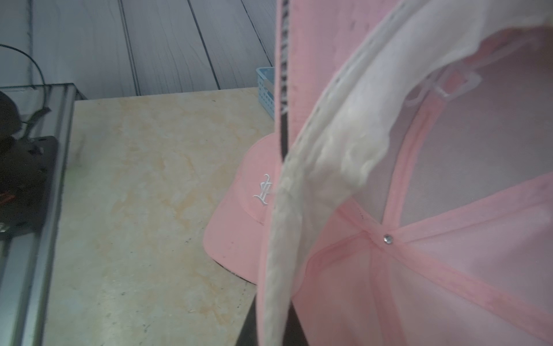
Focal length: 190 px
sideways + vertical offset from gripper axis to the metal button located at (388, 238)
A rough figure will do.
0.11 metres to the right, 0.04 metres down
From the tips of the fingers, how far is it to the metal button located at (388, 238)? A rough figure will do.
0.14 metres
